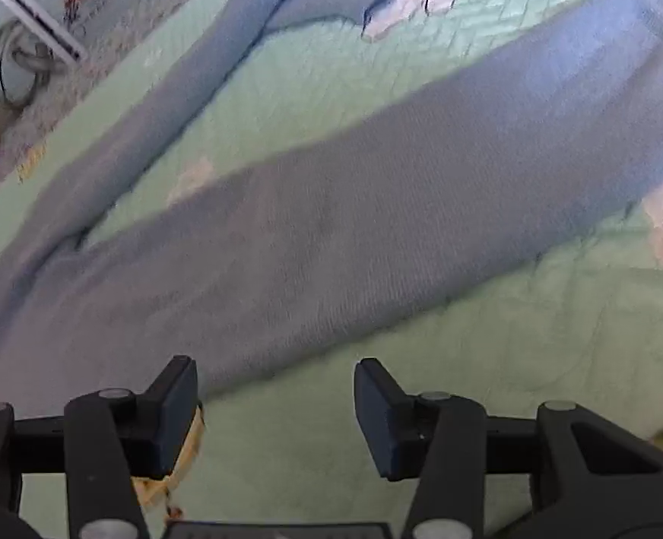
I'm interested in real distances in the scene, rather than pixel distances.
Work out how far pixel (4,110) is from pixel (92,15).
Answer:
62.5 cm.
Which is at less depth: pixel (121,51) or pixel (258,394)?
Answer:
Pixel (258,394).
Distance, pixel (645,157) to pixel (258,394)?
Answer:
17.4 cm.
